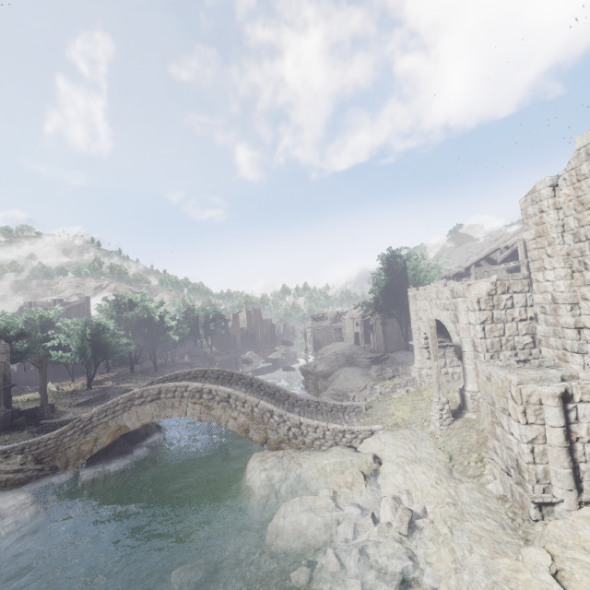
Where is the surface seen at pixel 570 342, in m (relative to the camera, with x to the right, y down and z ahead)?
(8.19, 1.41, 8.78)

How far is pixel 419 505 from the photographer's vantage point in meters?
9.48

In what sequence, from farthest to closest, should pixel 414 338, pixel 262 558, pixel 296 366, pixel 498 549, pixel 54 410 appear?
1. pixel 296 366
2. pixel 54 410
3. pixel 414 338
4. pixel 262 558
5. pixel 498 549

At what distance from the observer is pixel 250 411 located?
47.8 ft

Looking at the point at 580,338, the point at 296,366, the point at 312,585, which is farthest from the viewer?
the point at 296,366

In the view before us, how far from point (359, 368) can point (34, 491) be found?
80.0 ft

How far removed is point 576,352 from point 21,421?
98.4 ft

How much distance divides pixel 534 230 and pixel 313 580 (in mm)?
12451

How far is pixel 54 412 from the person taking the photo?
2377 cm

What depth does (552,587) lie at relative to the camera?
4.65 m

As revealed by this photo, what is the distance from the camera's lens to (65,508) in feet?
42.9

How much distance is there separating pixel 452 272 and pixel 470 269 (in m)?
2.12

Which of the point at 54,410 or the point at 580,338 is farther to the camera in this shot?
the point at 54,410

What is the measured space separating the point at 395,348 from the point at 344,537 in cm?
3642

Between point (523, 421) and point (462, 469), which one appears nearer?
point (523, 421)

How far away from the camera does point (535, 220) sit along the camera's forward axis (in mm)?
9602

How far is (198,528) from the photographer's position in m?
11.4

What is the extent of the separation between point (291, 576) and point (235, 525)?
141 inches

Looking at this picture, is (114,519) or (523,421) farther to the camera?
(114,519)

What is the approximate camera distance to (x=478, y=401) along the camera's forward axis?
43.2ft

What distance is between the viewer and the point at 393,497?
9.84 metres

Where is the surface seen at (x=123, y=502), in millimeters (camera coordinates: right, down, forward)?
(-7986, 9656, 13703)

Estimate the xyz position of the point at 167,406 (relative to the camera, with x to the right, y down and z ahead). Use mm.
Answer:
(-6320, 5498, 14602)
